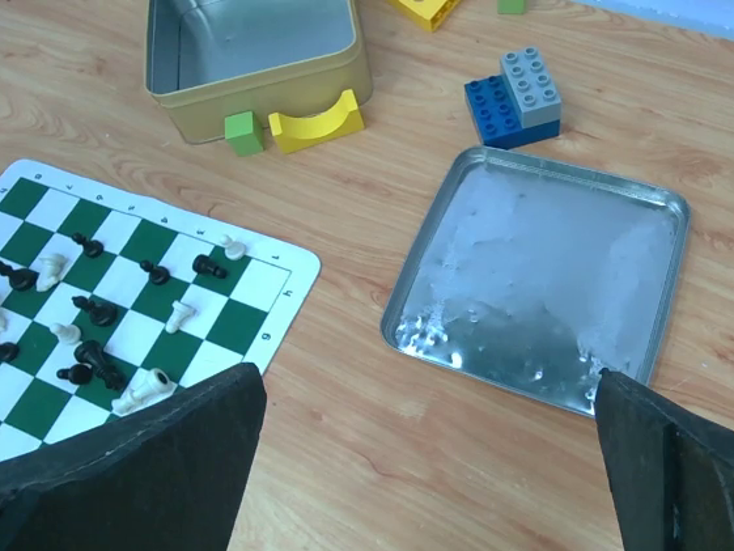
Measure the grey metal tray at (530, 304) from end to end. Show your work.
Physical size ≈ 19.0 cm
Endpoints: (417, 237), (667, 315)
Size in the image = sqrt((667 - 417)^2 + (315 - 237)^2) = 262 px
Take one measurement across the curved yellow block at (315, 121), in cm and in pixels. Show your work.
Physical size ≈ 7.5 cm
Endpoints: (272, 136), (358, 108)
Size in the image = sqrt((358 - 272)^2 + (136 - 108)^2) = 90 px
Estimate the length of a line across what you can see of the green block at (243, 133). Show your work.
Physical size ≈ 3.5 cm
Endpoints: (239, 113), (248, 155)
Size in the image = sqrt((248 - 239)^2 + (155 - 113)^2) = 43 px
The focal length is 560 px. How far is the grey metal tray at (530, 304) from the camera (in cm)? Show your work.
Depth = focal length * physical size / size in the image = 560 * 19.0 / 262 = 40.6 cm
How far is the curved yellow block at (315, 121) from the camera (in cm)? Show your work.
Depth = focal length * physical size / size in the image = 560 * 7.5 / 90 = 46.7 cm
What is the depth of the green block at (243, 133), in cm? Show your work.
Depth = focal length * physical size / size in the image = 560 * 3.5 / 43 = 45.6 cm
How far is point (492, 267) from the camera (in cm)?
41.6
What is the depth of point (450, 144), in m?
0.47
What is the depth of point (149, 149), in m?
0.51
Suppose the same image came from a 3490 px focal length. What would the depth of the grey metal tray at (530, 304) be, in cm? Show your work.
Depth = focal length * physical size / size in the image = 3490 * 19.0 / 262 = 253.1 cm
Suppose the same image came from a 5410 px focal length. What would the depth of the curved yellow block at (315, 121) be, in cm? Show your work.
Depth = focal length * physical size / size in the image = 5410 * 7.5 / 90 = 450.8 cm
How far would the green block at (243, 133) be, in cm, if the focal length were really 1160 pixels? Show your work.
Depth = focal length * physical size / size in the image = 1160 * 3.5 / 43 = 94.4 cm
